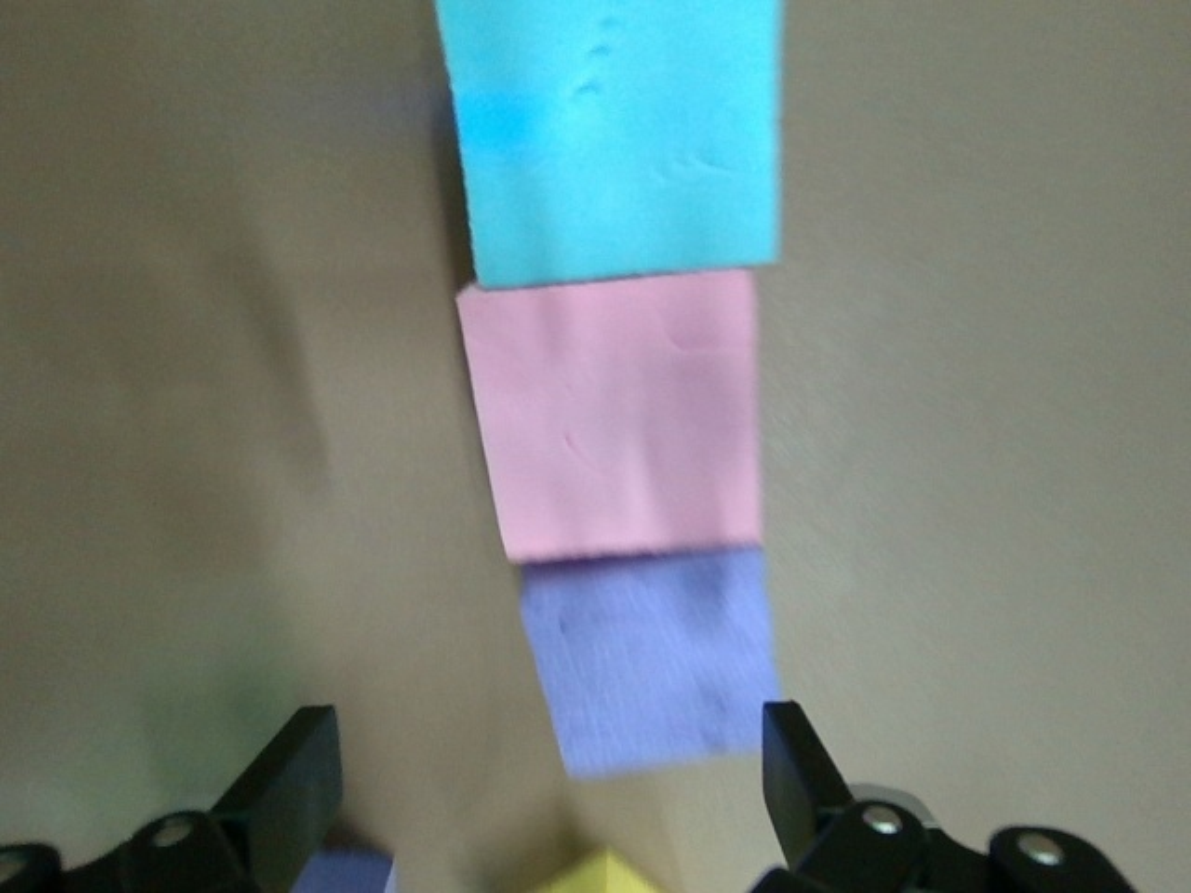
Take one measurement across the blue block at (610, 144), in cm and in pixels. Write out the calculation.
Physical size: about 5.9 cm
Edge pixels: (462, 144), (776, 144)
Apparent size = 776 - 462 = 314 px
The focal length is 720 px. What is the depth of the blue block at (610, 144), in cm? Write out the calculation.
Distance = focal length * physical size / apparent size = 720 * 5.9 / 314 = 13.5 cm
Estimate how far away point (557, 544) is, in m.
0.17
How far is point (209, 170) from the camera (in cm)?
18.8
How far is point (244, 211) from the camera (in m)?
0.19
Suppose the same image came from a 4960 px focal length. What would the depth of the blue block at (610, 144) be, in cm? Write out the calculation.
Distance = focal length * physical size / apparent size = 4960 * 5.9 / 314 = 93.2 cm
